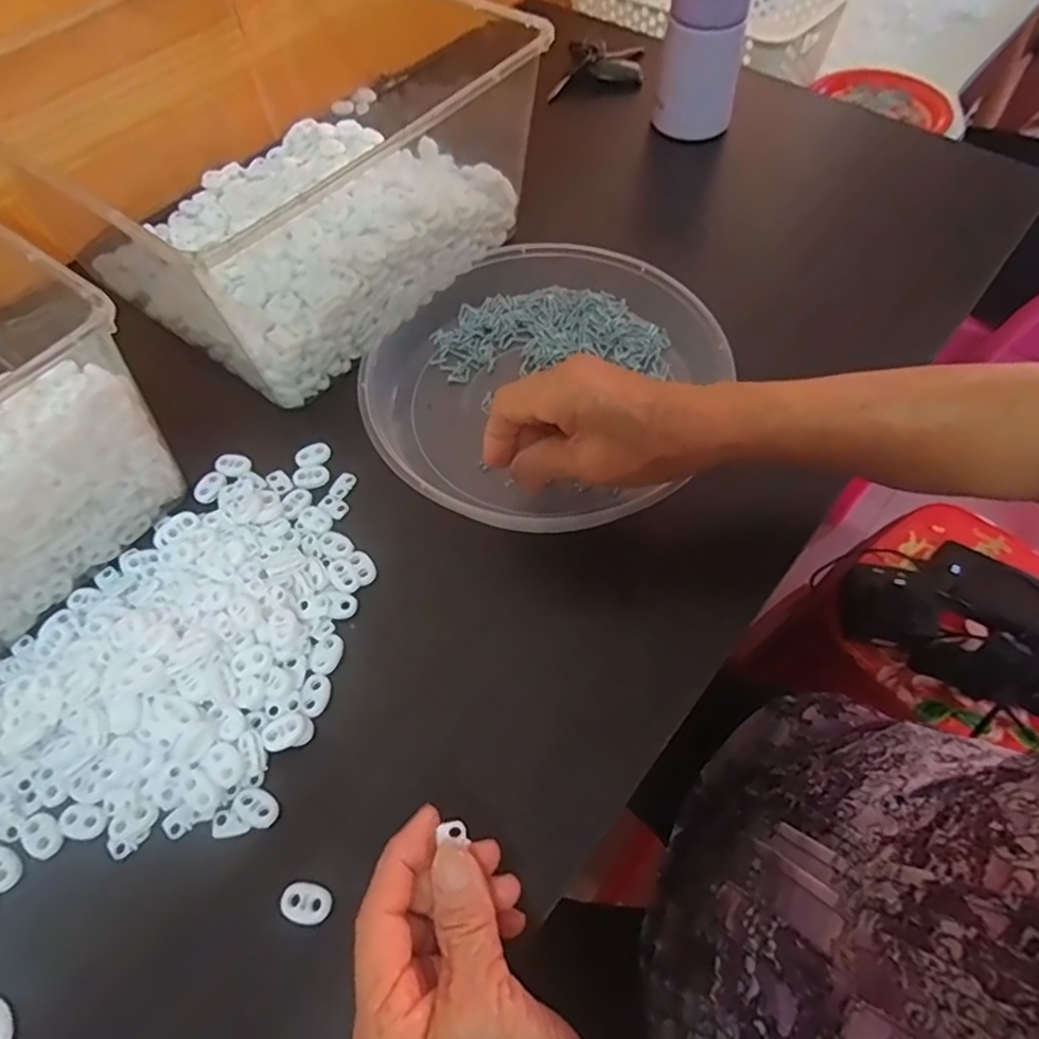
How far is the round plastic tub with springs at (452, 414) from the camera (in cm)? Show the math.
Edge pixels: (358, 379), (734, 379)
Physical size ≈ 25.1 cm
Apparent size = 734 - 358 = 376 px
Focal length ≈ 650 px
Depth = focal length × physical size / apparent size = 650 × 25.1 / 376 = 43.4 cm
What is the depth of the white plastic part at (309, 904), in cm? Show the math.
Edge pixels: (279, 903), (333, 903)
Physical size ≈ 2.5 cm
Apparent size = 333 - 279 = 54 px
Depth = focal length × physical size / apparent size = 650 × 2.5 / 54 = 30.1 cm
